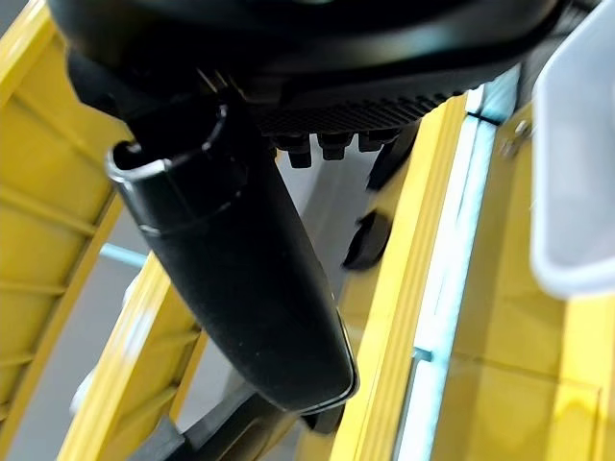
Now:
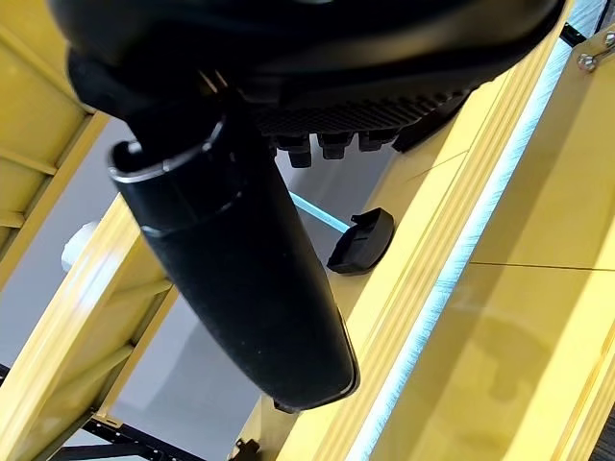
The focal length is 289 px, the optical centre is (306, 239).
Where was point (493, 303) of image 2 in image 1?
[474, 412]
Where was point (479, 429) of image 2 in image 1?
out of view
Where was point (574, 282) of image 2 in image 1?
[538, 395]
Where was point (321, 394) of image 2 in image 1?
on the gripper
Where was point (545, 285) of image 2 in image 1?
[515, 395]
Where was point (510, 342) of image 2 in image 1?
out of view
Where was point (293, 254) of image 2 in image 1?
on the gripper
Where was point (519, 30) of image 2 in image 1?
on the gripper
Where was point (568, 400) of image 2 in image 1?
out of view
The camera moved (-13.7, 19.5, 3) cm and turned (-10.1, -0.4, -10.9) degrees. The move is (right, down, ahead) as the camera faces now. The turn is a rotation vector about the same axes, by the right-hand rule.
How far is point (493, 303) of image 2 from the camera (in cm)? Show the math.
In image 1: (474, 412)
Lens distortion: small
Without the rotation = (474, 412) rotated by (10.1, 0.4, 10.9) degrees = (433, 375)
Disparity in y = 375 - 303 = 72 px
Pixels from centre = 375 - 239 = 136 px
Depth = (focal length * move down - pixels from centre * move ahead) / disparity = (289 * 19.5 - 136 * 3) / 72 = (5635.5 - 408) / 72 = 5227.5 / 72 = 72.6 cm
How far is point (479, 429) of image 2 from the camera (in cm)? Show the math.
In image 1: out of view, so can't triangulate
Estimated depth: about 59.6 cm
